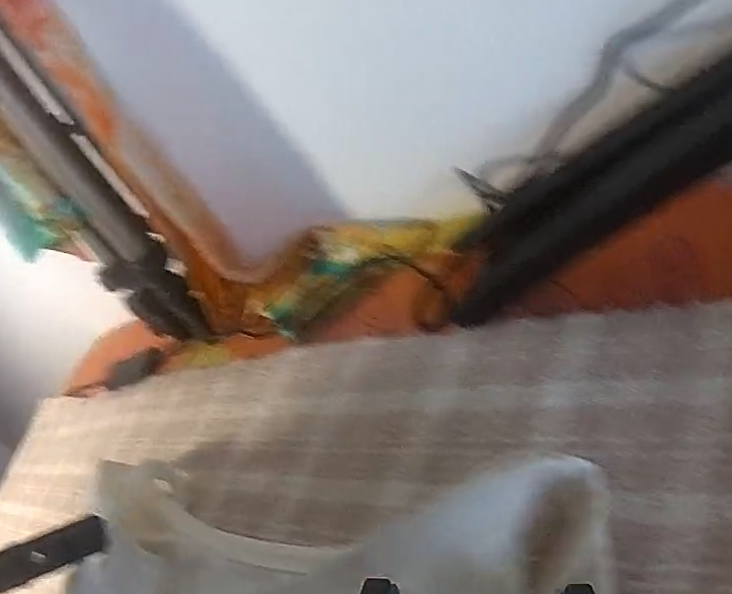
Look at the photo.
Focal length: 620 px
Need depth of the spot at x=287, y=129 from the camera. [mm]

About 261 millimetres.

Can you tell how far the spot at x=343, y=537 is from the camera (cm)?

About 16.7 centimetres.

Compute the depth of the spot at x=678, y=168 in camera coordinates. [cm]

About 14.5 centimetres.

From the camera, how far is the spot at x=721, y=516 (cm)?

About 10.7 centimetres.

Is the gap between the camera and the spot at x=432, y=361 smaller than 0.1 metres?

No.

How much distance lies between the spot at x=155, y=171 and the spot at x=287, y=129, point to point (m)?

About 0.069 metres.

